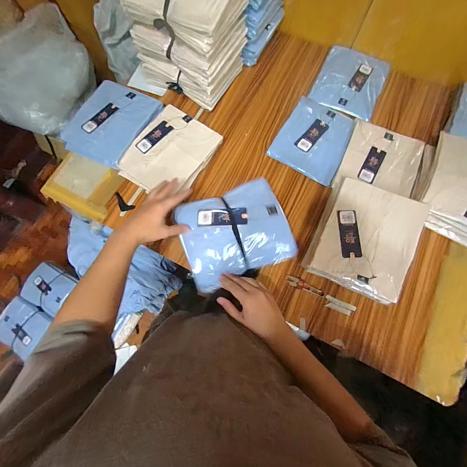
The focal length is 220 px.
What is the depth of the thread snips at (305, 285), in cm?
58.8
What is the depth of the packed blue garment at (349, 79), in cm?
73.7
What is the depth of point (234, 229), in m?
0.526
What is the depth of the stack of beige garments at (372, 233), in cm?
57.6
